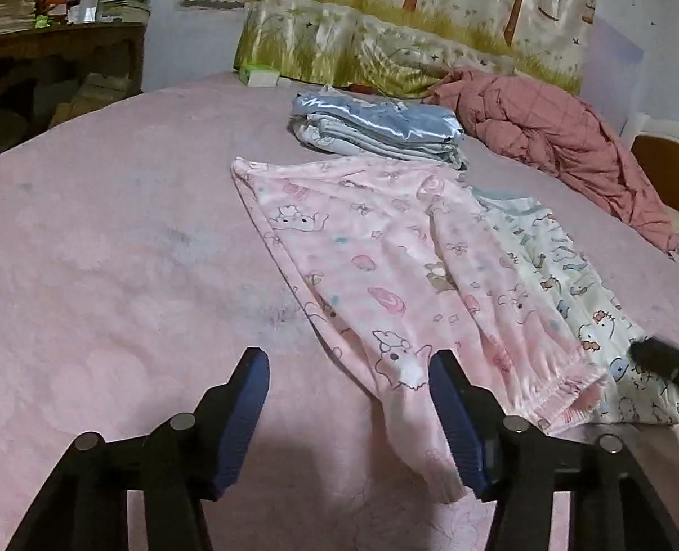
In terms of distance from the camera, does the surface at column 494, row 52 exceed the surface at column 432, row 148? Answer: Yes.
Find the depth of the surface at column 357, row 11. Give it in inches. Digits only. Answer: 39
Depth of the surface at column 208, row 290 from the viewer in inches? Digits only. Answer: 8
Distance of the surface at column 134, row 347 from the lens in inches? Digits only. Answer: 6
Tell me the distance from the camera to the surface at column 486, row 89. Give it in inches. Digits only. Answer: 36
